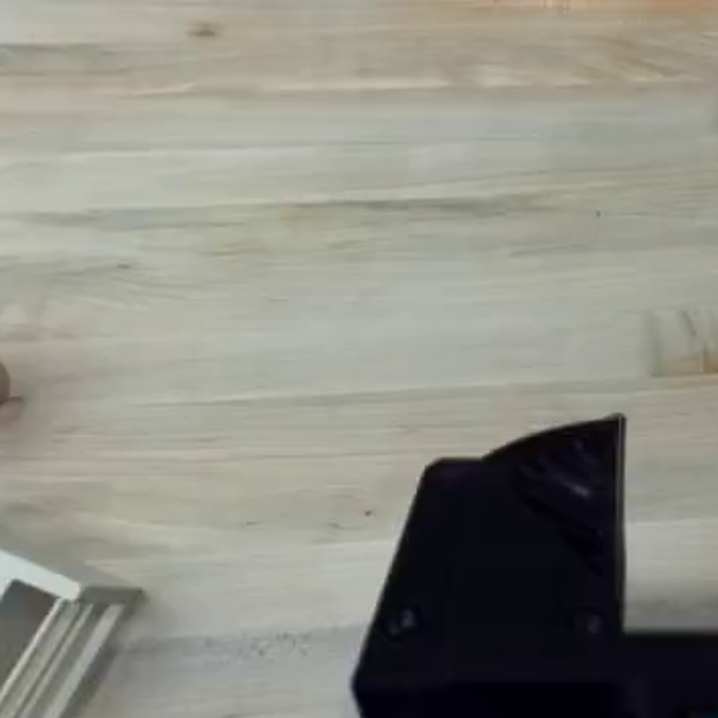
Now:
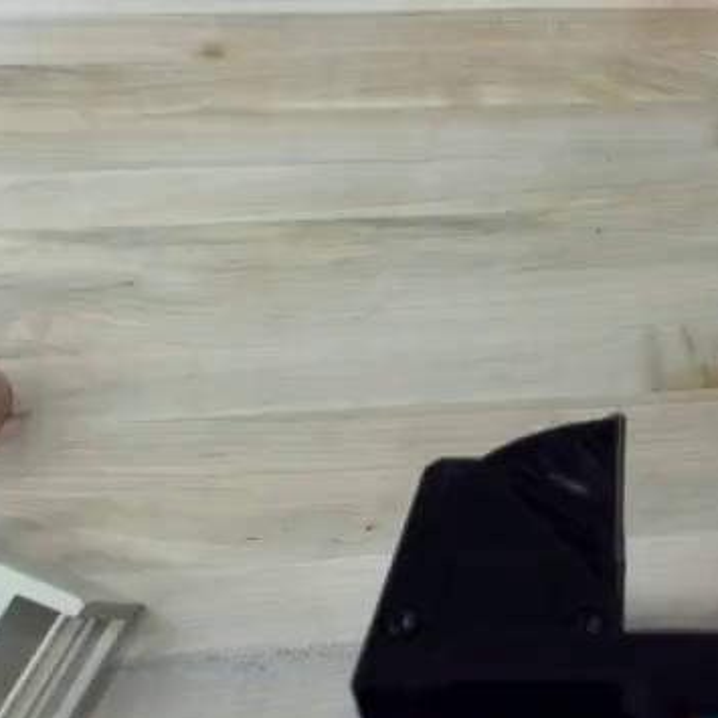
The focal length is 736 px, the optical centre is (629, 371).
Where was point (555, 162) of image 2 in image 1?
[554, 145]
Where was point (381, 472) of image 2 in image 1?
[380, 457]
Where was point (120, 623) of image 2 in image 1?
[119, 608]
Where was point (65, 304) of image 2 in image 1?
[60, 287]
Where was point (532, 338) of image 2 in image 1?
[532, 323]
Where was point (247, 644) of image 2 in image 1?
[247, 628]
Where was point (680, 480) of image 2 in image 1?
[680, 465]
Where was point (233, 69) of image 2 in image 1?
[228, 49]
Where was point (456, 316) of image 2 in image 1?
[454, 300]
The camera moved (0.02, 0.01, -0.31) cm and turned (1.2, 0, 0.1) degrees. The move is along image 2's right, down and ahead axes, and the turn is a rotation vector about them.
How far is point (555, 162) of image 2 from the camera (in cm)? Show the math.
Match in image 1: (554, 145)
Lens distortion: small
Corrected for the turn = (554, 145) rotated by (-1.2, 0, -0.1) degrees = (554, 162)
Disparity in x = 554 - 555 = -1 px, too small to triangulate
Depth by eye ≈ 53.5 cm
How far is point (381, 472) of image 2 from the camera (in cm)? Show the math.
Match in image 1: (380, 457)
Lens distortion: small
Corrected for the turn = (380, 457) rotated by (-1.2, 0, -0.1) degrees = (379, 473)
Disparity in x = 379 - 381 = -2 px, too small to triangulate
Depth by eye ≈ 45.6 cm
